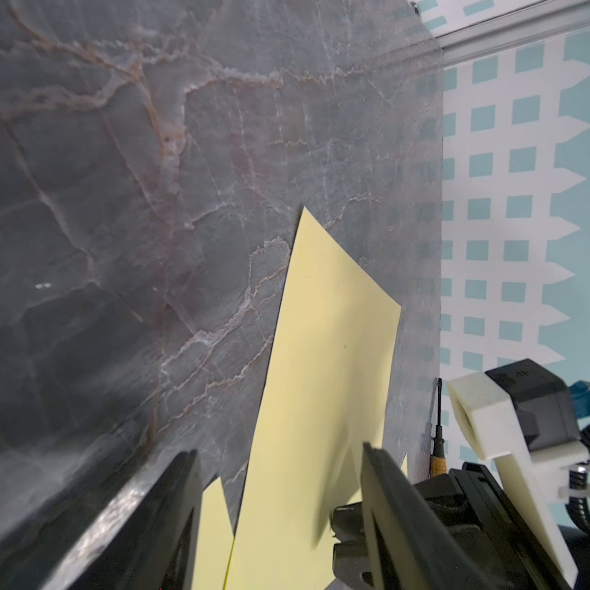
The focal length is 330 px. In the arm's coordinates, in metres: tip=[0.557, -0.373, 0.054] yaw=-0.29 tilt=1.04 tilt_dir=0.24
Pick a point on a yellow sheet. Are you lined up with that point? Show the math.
Yellow sheet: at (214, 537)
Spot straight below the gripper: (199, 442)
Offset right in the image ≈ 0.008 m
Offset up in the image ≈ -0.038 m
Image right, in the arm's axes = (cos(yaw), sin(yaw)) = (cos(-0.29), sin(-0.29)) = (0.958, -0.286)
Image up, in the arm's axes = (-sin(yaw), cos(yaw)) = (0.286, 0.958)
Move = offset right * image right + offset up * image up = 0.008 * (0.958, -0.286) + (-0.038) * (0.286, 0.958) = (-0.003, -0.039) m
Target = tip + move = (0.557, -0.373) + (-0.003, -0.039) = (0.554, -0.412) m
Length of the move = sqrt((-0.003)^2 + (-0.039)^2) = 0.039 m
Lined up (within 0.02 m)? 0.039 >= 0.02, so no
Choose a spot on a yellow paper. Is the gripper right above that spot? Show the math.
Yellow paper: at (322, 408)
Spot straight below the gripper: (199, 442)
Offset right in the image ≈ 0.092 m
Offset up in the image ≈ -0.017 m, ignoring height (the point only appears above the landing spot because of the viewpoint)
Image right, in the arm's axes = (cos(yaw), sin(yaw)) = (cos(-0.29), sin(-0.29)) = (0.958, -0.286)
Image up, in the arm's axes = (-sin(yaw), cos(yaw)) = (0.286, 0.958)
Move = offset right * image right + offset up * image up = 0.092 * (0.958, -0.286) + (-0.017) * (0.286, 0.958) = (0.083, -0.043) m
Target = tip + move = (0.557, -0.373) + (0.083, -0.043) = (0.640, -0.416) m
Length of the move = sqrt(0.083^2 + (-0.043)^2) = 0.093 m
Lined up (within 0.02 m)? 0.093 >= 0.02, so no
